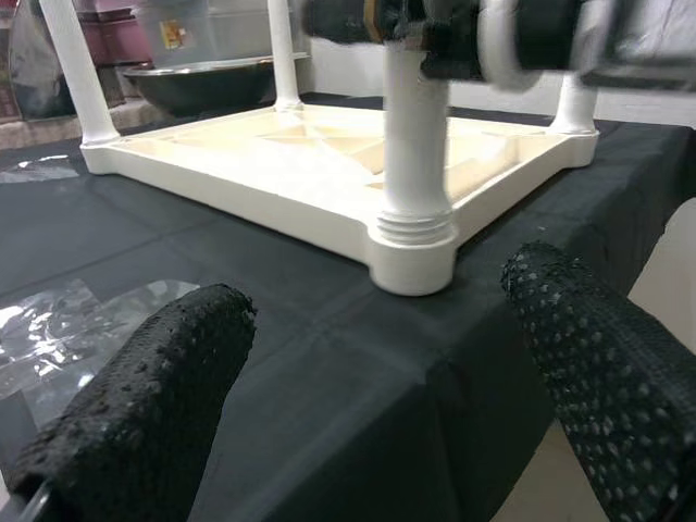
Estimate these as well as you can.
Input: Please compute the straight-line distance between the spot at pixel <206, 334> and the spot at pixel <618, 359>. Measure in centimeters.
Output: That's roughly 6.7 cm.
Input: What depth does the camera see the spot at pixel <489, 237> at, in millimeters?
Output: About 318 mm.
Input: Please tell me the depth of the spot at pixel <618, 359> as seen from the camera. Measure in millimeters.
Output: 65 mm, roughly.
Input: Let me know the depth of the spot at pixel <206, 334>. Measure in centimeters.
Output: I'd say 7.8 cm.
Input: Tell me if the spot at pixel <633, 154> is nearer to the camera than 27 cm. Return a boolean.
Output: false
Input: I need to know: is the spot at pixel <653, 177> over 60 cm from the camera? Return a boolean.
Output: false
